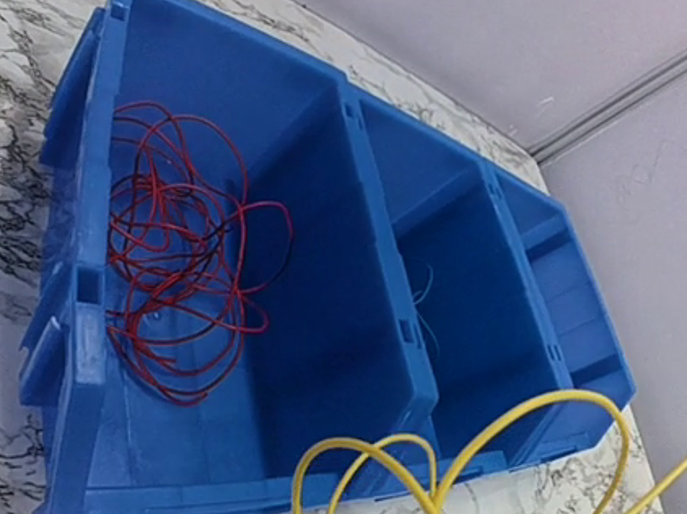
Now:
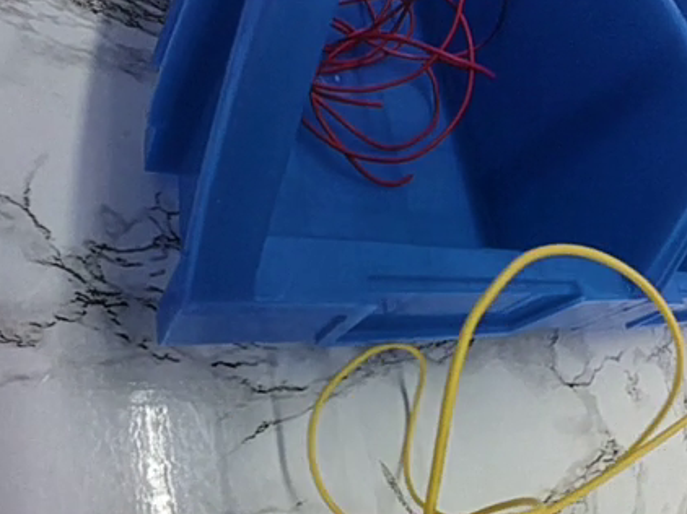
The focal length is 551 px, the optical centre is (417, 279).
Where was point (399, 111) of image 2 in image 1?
[203, 338]
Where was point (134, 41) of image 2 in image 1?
[10, 288]
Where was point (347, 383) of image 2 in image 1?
out of view
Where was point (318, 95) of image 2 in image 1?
[140, 334]
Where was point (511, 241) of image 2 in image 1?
[280, 442]
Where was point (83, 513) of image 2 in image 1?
out of view
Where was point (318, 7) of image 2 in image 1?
[91, 420]
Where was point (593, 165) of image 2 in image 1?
[328, 401]
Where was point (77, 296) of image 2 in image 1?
out of view
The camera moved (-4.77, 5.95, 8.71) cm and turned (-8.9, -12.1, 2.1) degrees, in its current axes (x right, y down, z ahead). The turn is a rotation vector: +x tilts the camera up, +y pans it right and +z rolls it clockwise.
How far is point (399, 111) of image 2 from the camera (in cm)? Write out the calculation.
Match in image 1: (203, 338)
Lens distortion: too large to triangulate
Depth by eye ~ 22.4 cm
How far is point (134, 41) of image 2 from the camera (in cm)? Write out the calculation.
Match in image 1: (10, 288)
Lens distortion: too large to triangulate
Depth by eye ~ 16.8 cm
